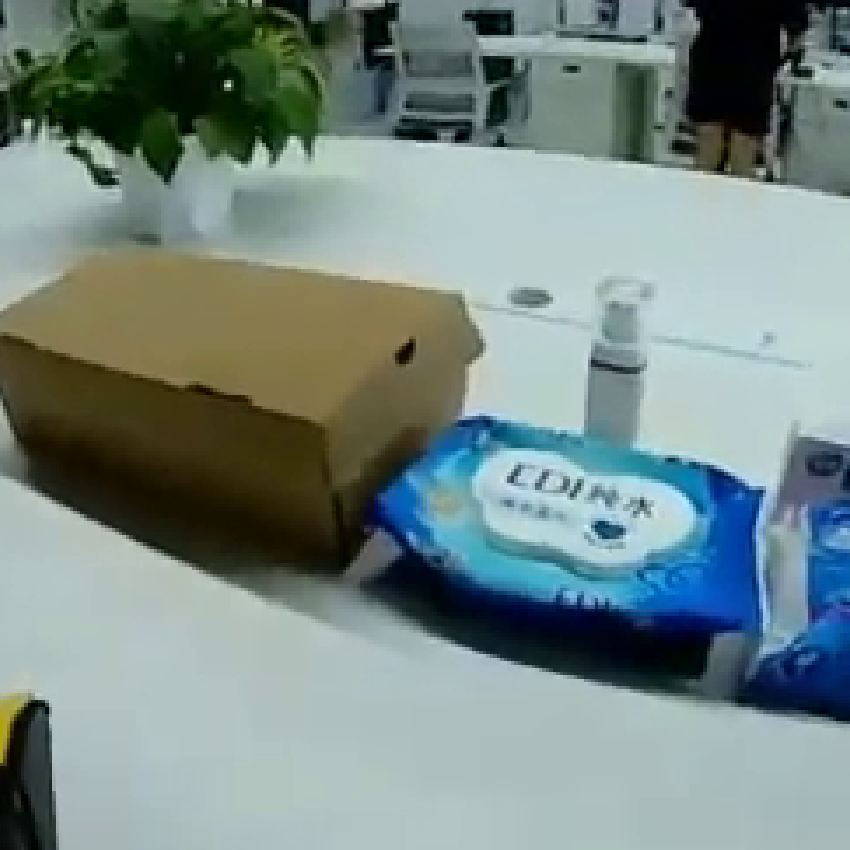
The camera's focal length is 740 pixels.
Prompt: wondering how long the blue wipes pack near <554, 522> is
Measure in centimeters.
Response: 17.6 cm

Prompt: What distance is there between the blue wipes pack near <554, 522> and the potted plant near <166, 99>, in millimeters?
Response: 632 mm

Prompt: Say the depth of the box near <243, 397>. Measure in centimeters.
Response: 33.4 cm

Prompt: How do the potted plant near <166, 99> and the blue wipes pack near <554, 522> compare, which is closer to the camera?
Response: the blue wipes pack

